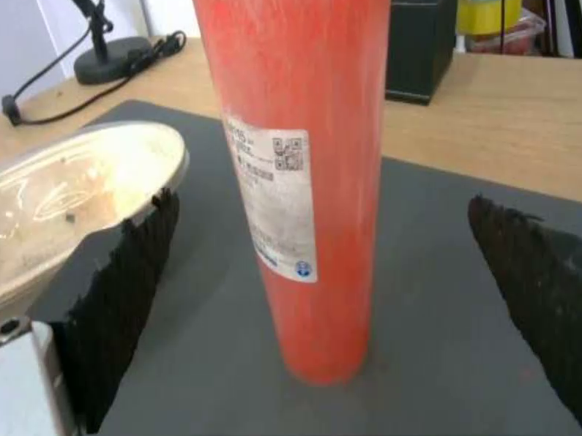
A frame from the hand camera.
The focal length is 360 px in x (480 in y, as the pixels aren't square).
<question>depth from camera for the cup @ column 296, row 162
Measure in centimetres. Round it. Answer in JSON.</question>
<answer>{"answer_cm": 13}</answer>
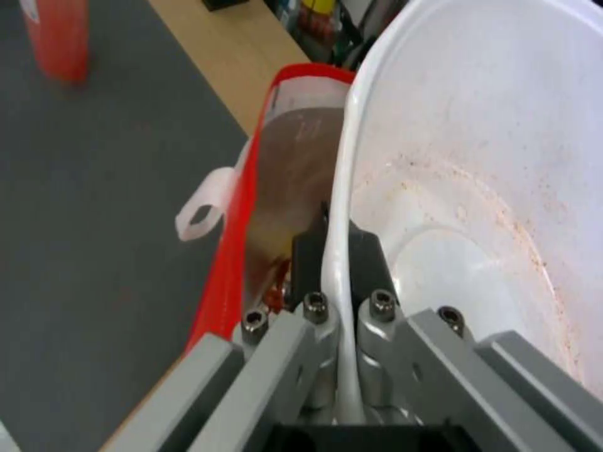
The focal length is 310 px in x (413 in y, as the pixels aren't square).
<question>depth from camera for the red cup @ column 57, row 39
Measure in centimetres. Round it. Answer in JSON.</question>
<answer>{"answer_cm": 37}</answer>
